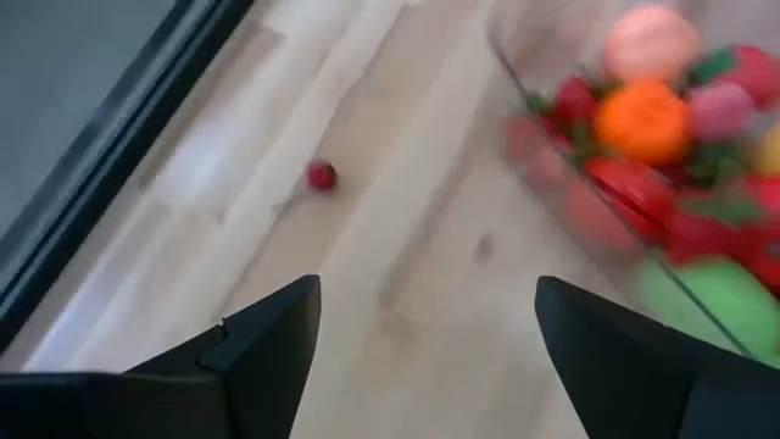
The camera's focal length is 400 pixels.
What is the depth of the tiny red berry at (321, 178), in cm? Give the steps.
True span ≈ 2.3 cm
Edges: (321, 161), (321, 193)
Span in pixels = 193 - 161 = 32 px
Distance = focal length × true span / span in pixels = 400 × 2.3 / 32 = 28.7 cm
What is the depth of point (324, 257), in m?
0.286
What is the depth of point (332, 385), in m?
0.262
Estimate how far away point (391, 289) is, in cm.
27.3
